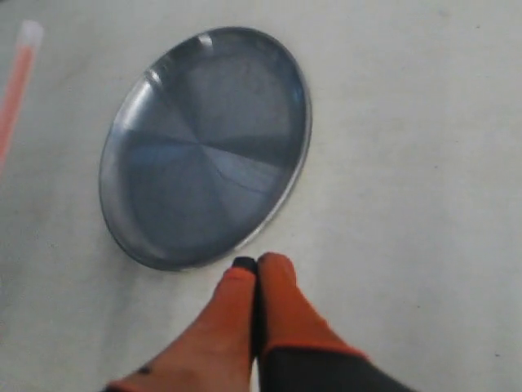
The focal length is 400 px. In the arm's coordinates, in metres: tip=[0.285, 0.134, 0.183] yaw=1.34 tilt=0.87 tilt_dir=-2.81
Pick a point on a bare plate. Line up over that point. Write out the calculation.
Bare plate: pixel (203, 148)
Going straight down, the gripper lands at: (406, 311)
Gap right in the image ≈ -0.191 m
Gap up in the image ≈ 0.166 m
Image right, in the arm's axes = (cos(yaw), sin(yaw)) = (cos(1.34), sin(1.34)) = (0.229, 0.973)
Image up, in the arm's axes = (-sin(yaw), cos(yaw)) = (-0.973, 0.229)
Move = gap right · image right + gap up · image up = -0.191 · (0.229, 0.973) + 0.166 · (-0.973, 0.229) = (-0.205, -0.148) m
Goal = tip + move = (0.285, 0.134) + (-0.205, -0.148) = (0.080, -0.014) m
Length of the move = √((-0.205)² + (-0.148)²) = 0.253 m
Already lined up (within 0.02 m)? 0.253 ≥ 0.02, so no
